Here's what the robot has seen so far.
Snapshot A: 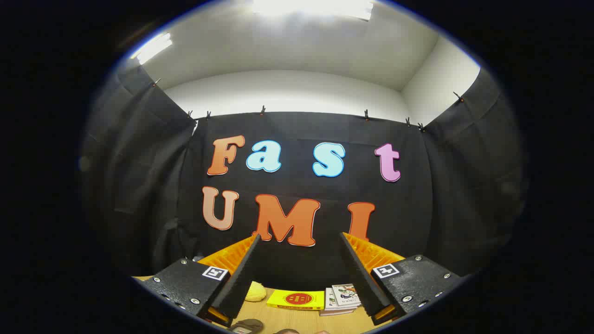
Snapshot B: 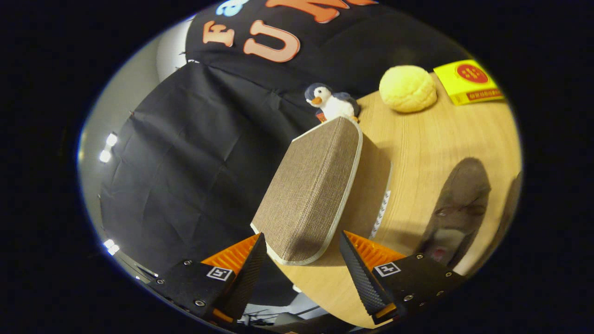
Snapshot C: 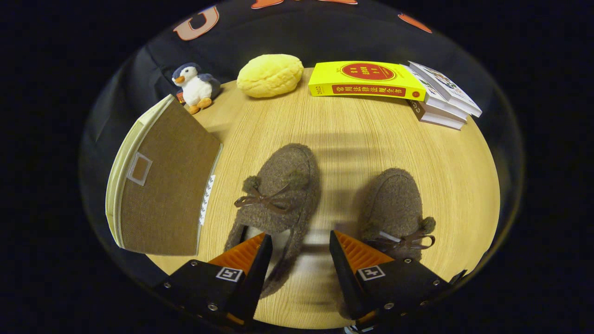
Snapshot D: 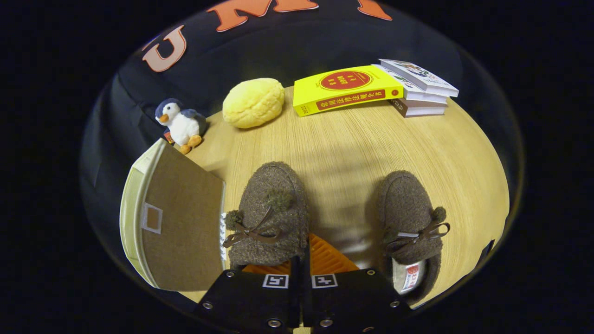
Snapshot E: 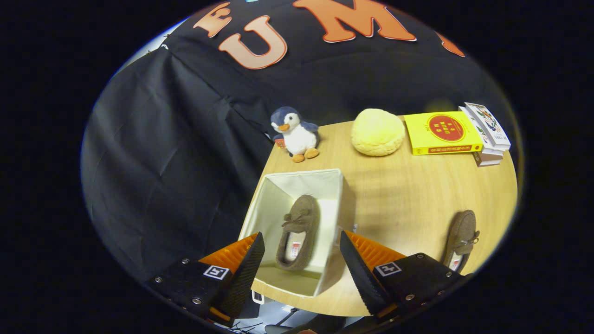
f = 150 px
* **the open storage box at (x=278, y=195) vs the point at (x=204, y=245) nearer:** the open storage box at (x=278, y=195)
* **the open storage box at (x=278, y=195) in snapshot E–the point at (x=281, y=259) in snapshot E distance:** 209mm
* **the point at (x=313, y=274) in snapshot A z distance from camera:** 679mm
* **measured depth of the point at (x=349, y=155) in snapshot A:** 921mm
